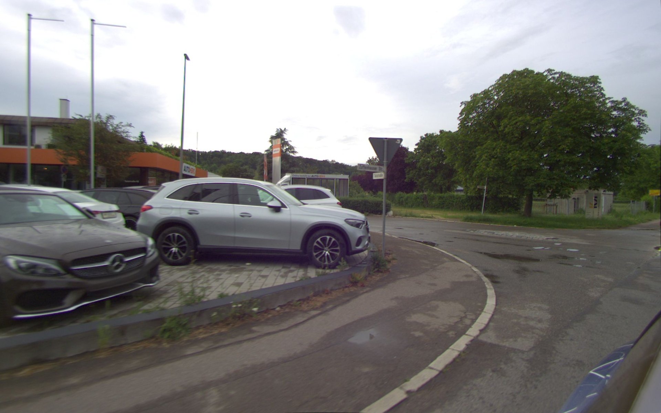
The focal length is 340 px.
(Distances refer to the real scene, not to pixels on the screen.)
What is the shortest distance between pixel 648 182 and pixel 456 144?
43.1 meters

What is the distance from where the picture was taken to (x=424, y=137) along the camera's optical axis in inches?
2074

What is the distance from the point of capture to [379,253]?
8050mm

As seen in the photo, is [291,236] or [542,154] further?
[542,154]

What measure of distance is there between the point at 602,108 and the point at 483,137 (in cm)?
639

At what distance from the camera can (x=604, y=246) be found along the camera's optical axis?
37.9ft

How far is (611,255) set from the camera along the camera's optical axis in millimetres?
9827

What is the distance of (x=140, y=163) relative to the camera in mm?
29937

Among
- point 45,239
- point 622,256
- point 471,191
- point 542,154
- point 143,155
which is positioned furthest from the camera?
point 471,191

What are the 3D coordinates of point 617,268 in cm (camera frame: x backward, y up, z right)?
(-788, -146, 673)

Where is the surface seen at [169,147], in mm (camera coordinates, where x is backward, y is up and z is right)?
(-49313, 7604, -22633)

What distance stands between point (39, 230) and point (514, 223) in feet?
73.7

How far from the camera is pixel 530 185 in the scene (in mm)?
20891

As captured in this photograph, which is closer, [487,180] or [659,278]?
[659,278]

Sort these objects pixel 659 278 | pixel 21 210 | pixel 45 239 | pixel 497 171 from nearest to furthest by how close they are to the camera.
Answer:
pixel 45 239
pixel 21 210
pixel 659 278
pixel 497 171

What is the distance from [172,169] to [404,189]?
109 feet

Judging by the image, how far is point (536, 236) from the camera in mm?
13900

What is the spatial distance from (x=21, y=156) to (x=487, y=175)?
3658 cm

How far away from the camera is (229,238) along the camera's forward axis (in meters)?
6.43

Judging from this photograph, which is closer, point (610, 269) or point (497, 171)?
point (610, 269)

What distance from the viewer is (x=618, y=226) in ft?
69.0

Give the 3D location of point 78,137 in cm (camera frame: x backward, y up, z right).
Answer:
(-2441, 445, -1769)

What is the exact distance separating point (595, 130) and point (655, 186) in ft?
126
